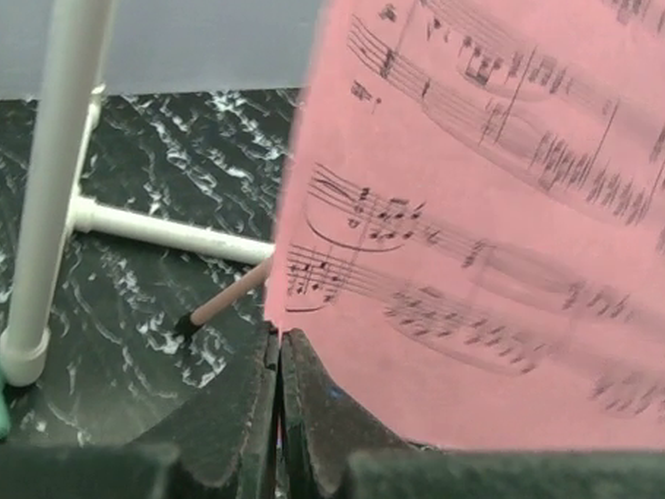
How far are the surface at (114, 152) and the surface at (141, 82) from each other? Answer in cm.
Answer:
15.6 centimeters.
So how far away from us is the surface at (127, 290) in this picture? Answer in cm.
Answer:
59.4 centimeters.
If I'm looking through this camera, how far away is the surface at (250, 176)? Answer in cm.
Answer:
80.7 centimeters.
What is the distance between the surface at (88, 75) and the surface at (127, 290), measured point to point? Answer in cm.
Answer:
31.5 centimeters.
Depth estimate for the surface at (141, 82), please. Answer in cm.
Answer:
83.9 centimeters.
In three-dimensional space, how far apart are the surface at (181, 233) and the surface at (192, 158)? Answer in cm.
Answer:
16.8 centimeters.
From the camera's point of view, which is nearer: the surface at (192, 158) or the surface at (88, 75)?
Answer:
The surface at (88, 75).
